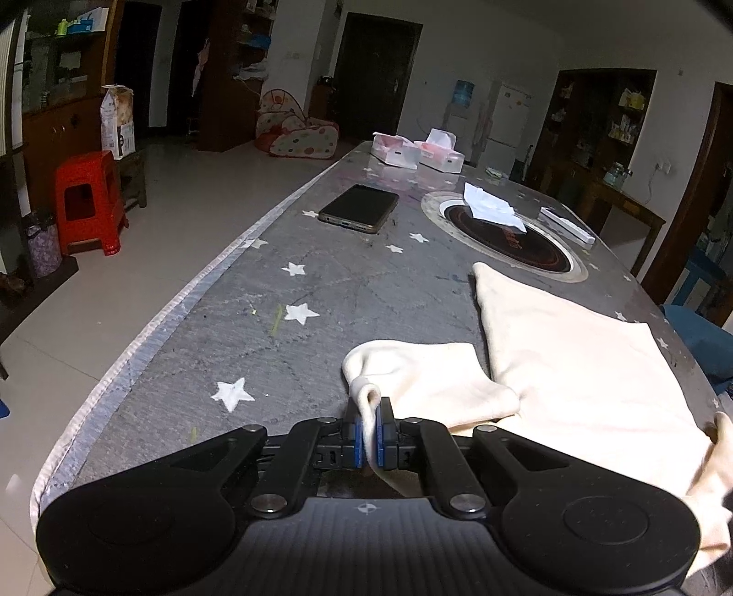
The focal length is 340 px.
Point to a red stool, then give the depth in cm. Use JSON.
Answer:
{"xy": [90, 201], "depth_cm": 117.3}

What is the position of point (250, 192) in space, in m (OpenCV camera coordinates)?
(-0.843, -0.920, 2.196)

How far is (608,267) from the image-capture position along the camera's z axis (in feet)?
1.828

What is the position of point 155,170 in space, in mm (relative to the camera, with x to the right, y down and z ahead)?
(-1909, -1358, 2394)

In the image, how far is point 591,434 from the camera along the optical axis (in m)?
0.204

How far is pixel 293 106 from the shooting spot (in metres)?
3.387

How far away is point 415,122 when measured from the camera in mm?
4129

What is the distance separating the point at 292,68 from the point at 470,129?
98.44 inches

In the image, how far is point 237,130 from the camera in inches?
125.56

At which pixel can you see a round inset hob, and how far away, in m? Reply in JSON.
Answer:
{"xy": [509, 239], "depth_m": 0.517}

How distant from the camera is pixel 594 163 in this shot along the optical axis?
2725mm

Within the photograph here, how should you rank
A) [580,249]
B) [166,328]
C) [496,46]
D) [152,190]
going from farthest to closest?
[496,46]
[152,190]
[580,249]
[166,328]

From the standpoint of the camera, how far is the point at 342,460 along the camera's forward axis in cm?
10.1

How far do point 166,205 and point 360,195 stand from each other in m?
2.007

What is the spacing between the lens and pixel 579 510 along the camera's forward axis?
0.049m

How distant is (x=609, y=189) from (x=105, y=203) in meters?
2.913

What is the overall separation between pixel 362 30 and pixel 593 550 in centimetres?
523.9

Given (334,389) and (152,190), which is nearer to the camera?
(334,389)

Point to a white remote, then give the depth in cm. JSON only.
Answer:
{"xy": [568, 225], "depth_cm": 67.5}

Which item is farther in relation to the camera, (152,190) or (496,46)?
(496,46)

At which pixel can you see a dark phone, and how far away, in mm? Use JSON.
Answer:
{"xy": [360, 209], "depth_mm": 430}
